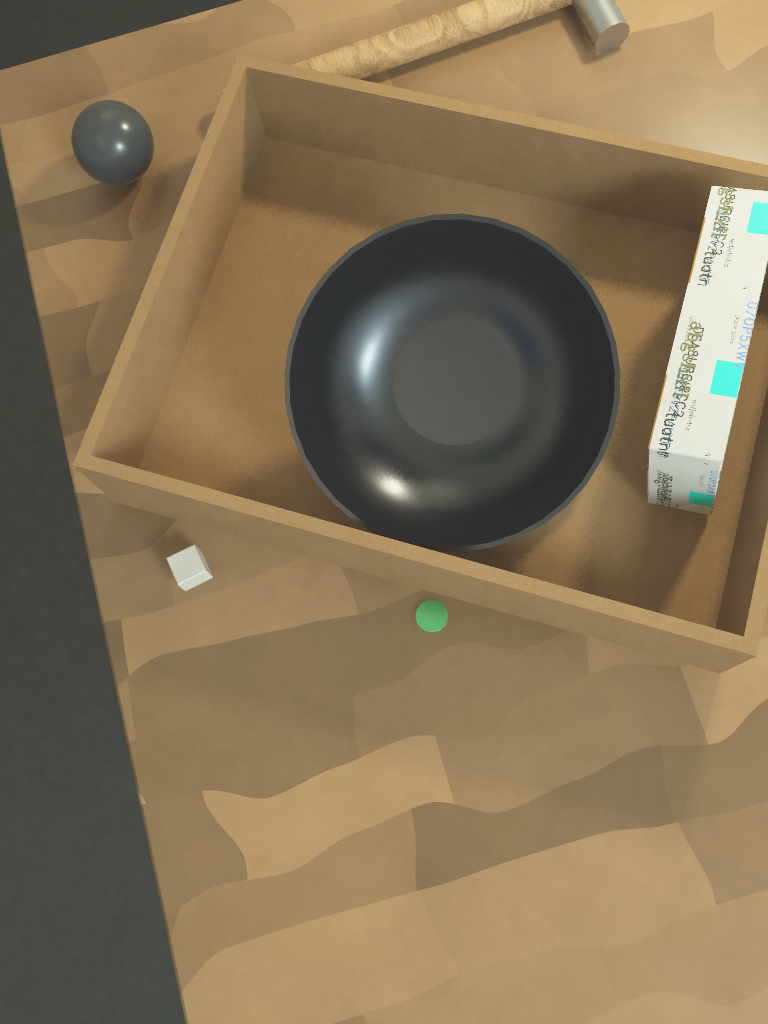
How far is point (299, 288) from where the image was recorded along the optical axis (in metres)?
0.682

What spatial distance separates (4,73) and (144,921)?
1.029 m

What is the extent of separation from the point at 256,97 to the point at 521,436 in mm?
306

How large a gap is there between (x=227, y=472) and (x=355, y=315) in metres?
0.141

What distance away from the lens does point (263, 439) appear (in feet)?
2.139

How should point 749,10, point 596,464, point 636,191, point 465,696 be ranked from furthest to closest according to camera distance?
point 749,10, point 636,191, point 465,696, point 596,464

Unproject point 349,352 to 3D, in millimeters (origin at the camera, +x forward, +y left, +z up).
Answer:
(593, 21, 96)

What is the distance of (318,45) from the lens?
0.742 metres

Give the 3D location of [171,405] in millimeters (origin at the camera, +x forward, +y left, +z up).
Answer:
(663, 144, 72)

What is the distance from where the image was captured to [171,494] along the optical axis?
57.3cm

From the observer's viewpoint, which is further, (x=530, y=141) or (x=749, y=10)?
(x=749, y=10)

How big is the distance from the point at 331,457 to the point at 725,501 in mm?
251

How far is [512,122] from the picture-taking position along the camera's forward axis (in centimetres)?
62.4

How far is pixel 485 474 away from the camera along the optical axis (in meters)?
0.600

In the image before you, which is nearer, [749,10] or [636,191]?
[636,191]

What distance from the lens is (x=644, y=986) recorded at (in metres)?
0.548

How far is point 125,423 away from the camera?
61.3cm
